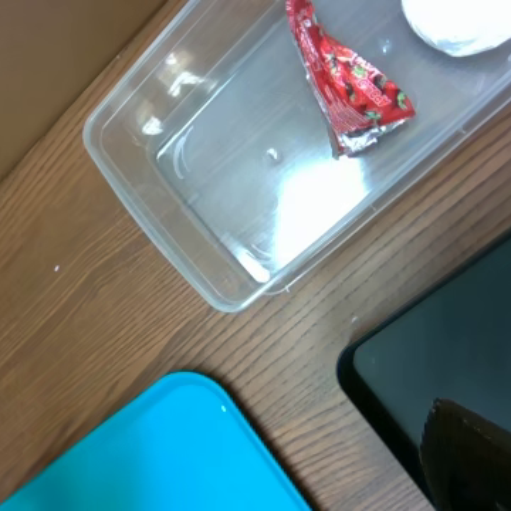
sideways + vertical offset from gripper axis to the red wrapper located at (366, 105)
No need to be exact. 5 in right, 1 in up
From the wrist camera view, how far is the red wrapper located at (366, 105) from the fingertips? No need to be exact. around 13 in
